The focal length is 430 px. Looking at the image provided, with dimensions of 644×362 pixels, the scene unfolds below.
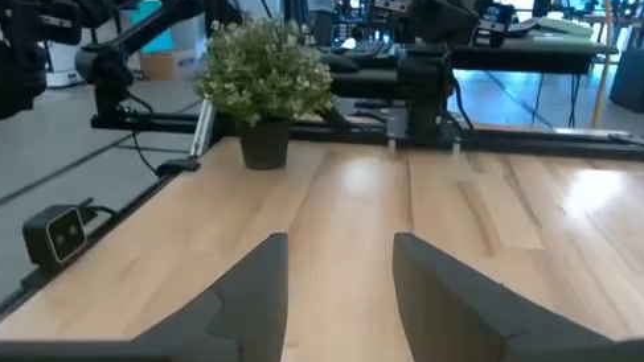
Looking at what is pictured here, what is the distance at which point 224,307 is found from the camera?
66 mm

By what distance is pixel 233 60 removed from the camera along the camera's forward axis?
545 millimetres

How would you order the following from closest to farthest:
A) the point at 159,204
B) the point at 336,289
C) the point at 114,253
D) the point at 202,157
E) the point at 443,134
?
1. the point at 336,289
2. the point at 114,253
3. the point at 159,204
4. the point at 202,157
5. the point at 443,134

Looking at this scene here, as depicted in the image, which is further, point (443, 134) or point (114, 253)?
point (443, 134)

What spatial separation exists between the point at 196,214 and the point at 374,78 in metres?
0.666

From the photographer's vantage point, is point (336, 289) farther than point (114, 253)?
No

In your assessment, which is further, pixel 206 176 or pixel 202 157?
pixel 202 157

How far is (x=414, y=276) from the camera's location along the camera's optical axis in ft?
0.298

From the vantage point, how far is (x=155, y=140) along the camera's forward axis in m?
0.829

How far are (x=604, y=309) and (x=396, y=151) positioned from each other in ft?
1.365

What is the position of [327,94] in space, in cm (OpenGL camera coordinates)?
(0.7, 12.3, -60.9)

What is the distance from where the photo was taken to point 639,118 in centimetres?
422.8

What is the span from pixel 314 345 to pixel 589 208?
1.373ft

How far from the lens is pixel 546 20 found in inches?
40.97

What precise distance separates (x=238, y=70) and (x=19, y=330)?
36.3 centimetres

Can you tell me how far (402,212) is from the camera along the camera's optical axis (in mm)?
531

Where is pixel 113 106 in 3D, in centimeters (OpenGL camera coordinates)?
(-41.2, 14.7, -82.2)

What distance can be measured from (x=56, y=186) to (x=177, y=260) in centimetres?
255.0

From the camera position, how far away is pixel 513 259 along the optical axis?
438 mm

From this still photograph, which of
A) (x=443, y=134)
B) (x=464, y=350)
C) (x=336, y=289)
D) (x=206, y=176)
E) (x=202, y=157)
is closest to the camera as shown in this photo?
(x=464, y=350)

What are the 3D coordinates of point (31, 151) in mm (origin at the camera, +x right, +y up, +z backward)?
(-2163, 221, -3077)

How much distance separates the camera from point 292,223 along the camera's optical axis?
0.497 m

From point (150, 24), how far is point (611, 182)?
0.797 metres
